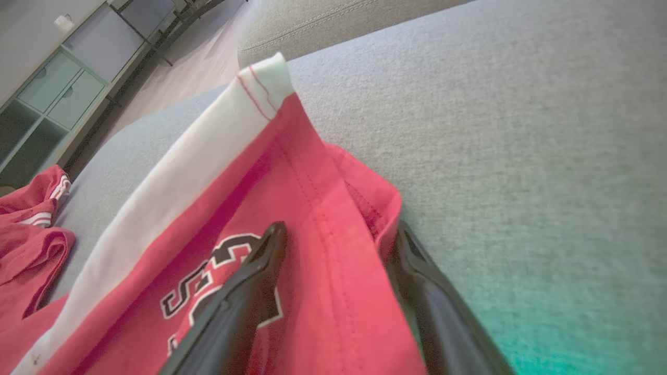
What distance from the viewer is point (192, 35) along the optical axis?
6.424 ft

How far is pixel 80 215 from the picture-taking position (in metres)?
0.262

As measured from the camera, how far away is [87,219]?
0.808ft

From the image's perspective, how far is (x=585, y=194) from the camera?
0.075 m

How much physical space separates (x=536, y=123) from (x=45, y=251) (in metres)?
0.372

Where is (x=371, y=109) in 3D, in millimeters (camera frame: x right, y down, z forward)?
(20, -53, 138)

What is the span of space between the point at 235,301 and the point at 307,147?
64 mm

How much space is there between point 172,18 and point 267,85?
300.7 centimetres

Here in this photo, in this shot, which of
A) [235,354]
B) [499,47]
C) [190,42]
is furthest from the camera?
[190,42]

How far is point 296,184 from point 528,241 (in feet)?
0.268

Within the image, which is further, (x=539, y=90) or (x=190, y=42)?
(x=190, y=42)

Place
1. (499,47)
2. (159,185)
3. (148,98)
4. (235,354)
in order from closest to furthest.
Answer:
(235,354), (159,185), (499,47), (148,98)

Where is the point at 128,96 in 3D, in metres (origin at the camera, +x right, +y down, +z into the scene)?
(-1.601, -0.877, 1.954)

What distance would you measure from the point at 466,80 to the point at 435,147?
0.042 meters

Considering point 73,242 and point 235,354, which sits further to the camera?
point 73,242

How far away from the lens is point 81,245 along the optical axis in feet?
0.724

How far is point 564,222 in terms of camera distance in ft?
0.244

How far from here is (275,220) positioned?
104 millimetres

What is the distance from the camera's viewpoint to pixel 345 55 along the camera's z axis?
18.8 cm

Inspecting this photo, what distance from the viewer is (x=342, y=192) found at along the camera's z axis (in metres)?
0.097

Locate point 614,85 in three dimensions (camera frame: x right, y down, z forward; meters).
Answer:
(0.103, -0.045, 0.088)

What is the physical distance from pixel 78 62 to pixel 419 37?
2.350 meters
